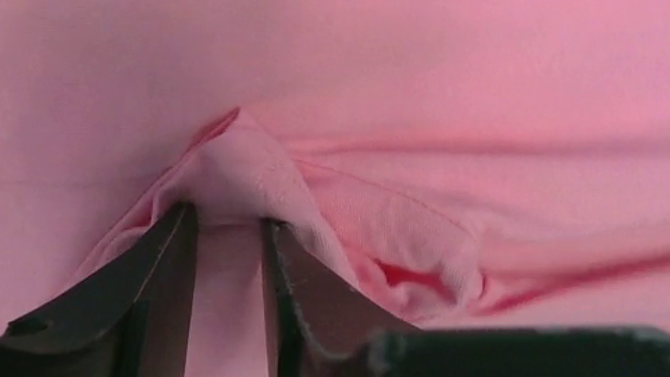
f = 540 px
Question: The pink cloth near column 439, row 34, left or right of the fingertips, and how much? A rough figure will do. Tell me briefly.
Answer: 6 centimeters right.

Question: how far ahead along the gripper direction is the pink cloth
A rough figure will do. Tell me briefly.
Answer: Approximately 3 centimeters.

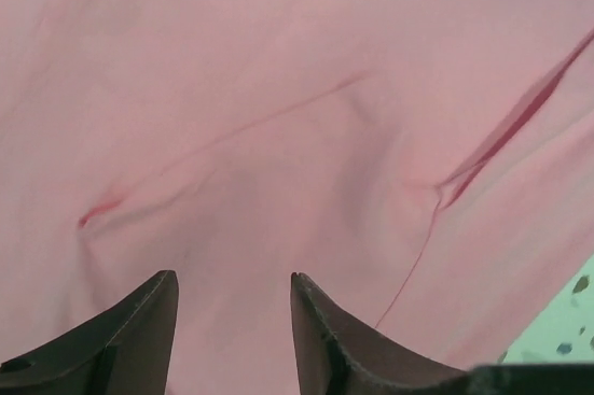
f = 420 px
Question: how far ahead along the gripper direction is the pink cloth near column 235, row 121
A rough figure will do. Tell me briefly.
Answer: Approximately 11 centimeters.

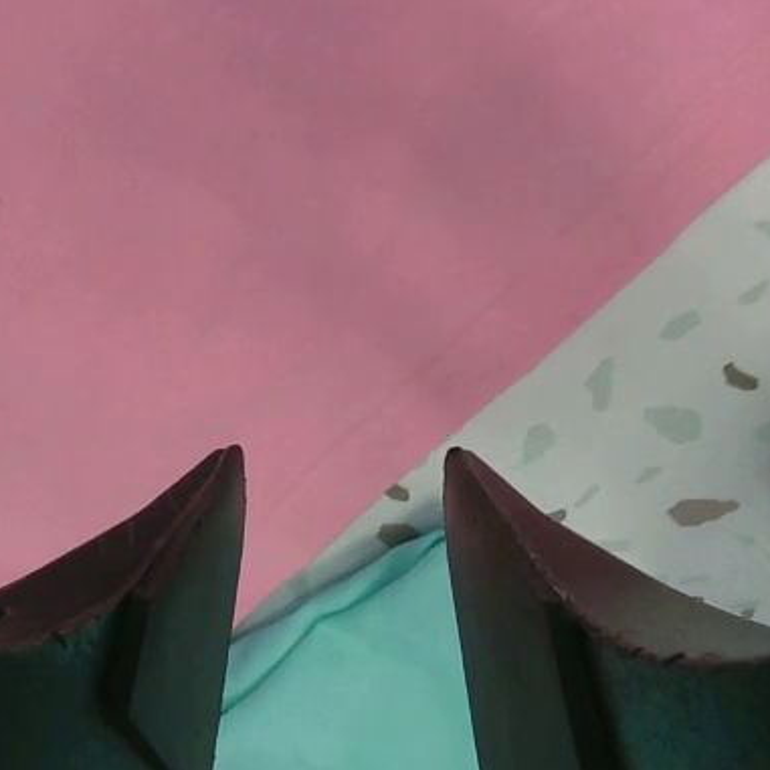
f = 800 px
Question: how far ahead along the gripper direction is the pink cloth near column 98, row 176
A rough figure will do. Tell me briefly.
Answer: Approximately 7 centimeters.

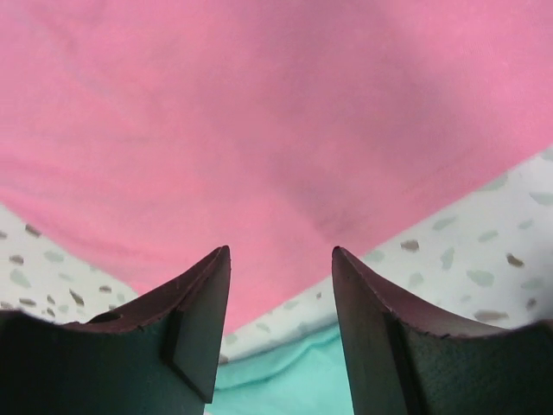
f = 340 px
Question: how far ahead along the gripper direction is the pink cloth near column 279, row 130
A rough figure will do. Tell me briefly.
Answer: Approximately 6 centimeters.

